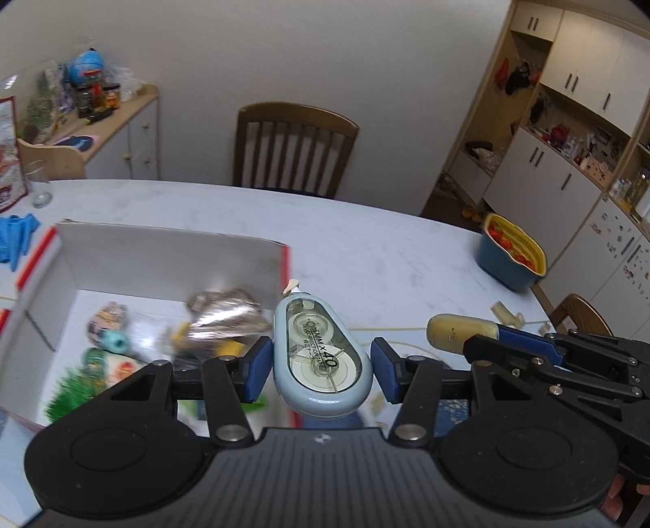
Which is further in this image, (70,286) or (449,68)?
(449,68)

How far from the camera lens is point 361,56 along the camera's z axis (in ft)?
3.003

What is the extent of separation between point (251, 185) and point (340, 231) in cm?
74.7

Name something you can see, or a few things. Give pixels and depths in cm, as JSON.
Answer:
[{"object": "correction tape", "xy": [321, 353], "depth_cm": 14.3}]

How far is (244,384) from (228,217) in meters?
0.430

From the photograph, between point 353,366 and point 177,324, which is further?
point 177,324

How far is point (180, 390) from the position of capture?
0.089 m

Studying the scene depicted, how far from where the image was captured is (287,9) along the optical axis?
0.747 metres

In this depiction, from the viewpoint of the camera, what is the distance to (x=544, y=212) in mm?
1788

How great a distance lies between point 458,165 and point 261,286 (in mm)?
3076

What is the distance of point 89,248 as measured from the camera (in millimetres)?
273

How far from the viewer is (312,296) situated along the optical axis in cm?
18.2

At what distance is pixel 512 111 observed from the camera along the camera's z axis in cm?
226.6

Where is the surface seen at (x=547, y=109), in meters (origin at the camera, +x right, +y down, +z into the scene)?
(1.936, -1.383, 1.794)

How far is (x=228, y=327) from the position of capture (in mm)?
288

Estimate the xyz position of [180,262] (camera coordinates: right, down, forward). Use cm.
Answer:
(-15.4, -0.9, 30.8)

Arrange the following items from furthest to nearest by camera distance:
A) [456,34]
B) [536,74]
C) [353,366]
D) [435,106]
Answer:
[536,74] → [435,106] → [456,34] → [353,366]

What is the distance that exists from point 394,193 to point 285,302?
134.0 cm
